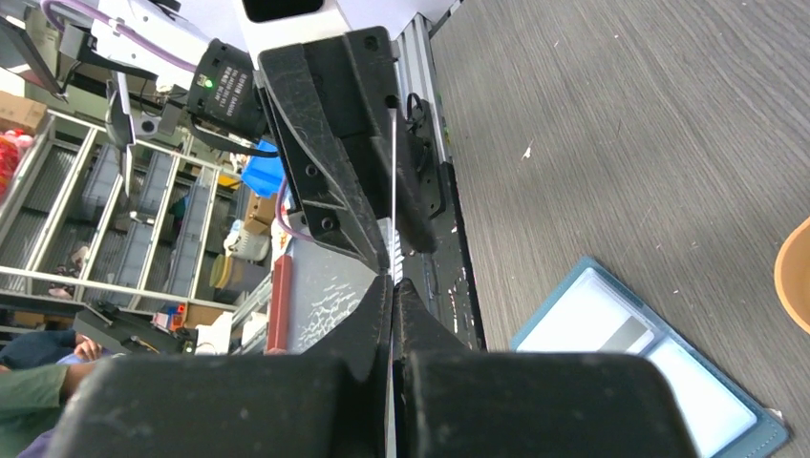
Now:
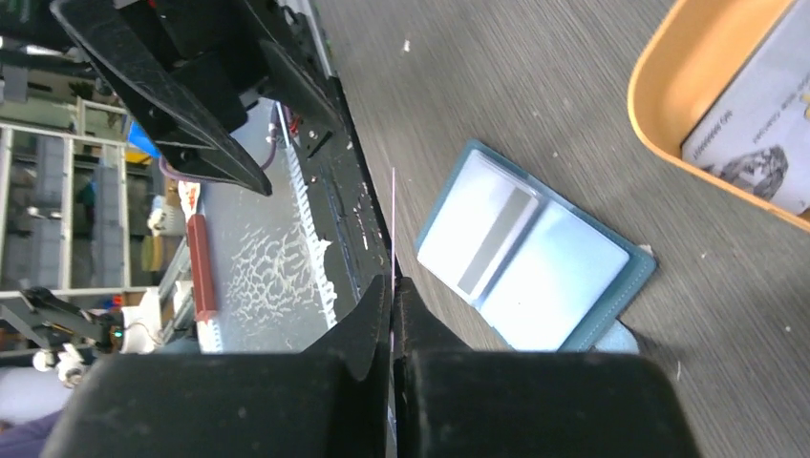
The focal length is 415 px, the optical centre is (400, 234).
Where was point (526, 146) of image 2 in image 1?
[644, 275]
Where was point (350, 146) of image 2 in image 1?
[454, 230]
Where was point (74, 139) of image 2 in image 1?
[181, 158]
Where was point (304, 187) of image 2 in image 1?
[400, 257]
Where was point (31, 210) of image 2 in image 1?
[132, 213]
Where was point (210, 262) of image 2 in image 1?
[289, 303]
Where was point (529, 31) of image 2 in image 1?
[660, 169]
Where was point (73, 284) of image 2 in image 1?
[147, 286]
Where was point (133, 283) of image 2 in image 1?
[197, 295]
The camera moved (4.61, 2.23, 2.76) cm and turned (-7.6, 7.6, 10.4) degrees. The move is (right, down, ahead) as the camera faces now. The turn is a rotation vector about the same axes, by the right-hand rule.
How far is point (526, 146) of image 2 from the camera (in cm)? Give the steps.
Match in image 1: (644, 275)
Lens distortion: small
With the camera's turn undone = (644, 275) rotated by (7.6, -7.6, -10.4) degrees = (574, 182)
Disparity in x = 574 - 526 = 48 px
Pixels from centre = 574 - 400 = 174 px
Depth = (focal length × move right - pixels from centre × move ahead) / disparity = (415 × 4.61 - 174 × 2.76) / 48 = (1913.15 - 480.24) / 48 = 1432.91 / 48 = 29.9 cm
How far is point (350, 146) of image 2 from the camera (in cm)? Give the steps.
Match in image 1: (454, 230)
Lens distortion: small
With the camera's turn undone = (454, 230) rotated by (7.6, -7.6, -10.4) degrees = (393, 170)
Disparity in x = 393 - 350 = 43 px
Pixels from centre = 393 - 400 = -7 px
Depth = (focal length × move right - pixels from centre × move ahead) / disparity = (415 × 4.61 - (-7) × 2.76) / 43 = (1913.15 - (-19.32)) / 43 = 1932.47 / 43 = 44.9 cm
